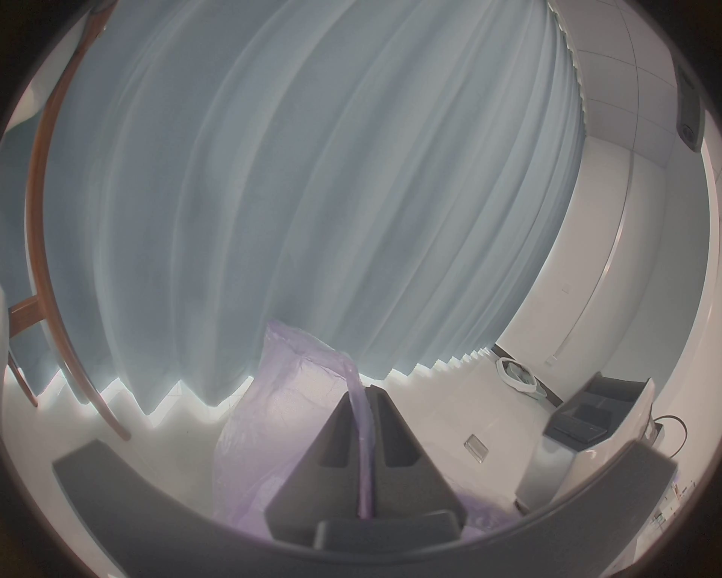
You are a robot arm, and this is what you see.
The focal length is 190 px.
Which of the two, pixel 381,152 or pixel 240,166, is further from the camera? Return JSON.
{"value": "pixel 381,152"}
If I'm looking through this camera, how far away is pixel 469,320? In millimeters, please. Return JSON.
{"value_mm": 905}
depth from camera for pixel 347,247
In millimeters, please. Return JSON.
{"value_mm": 358}
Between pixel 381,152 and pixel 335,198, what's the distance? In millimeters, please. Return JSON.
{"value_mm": 120}
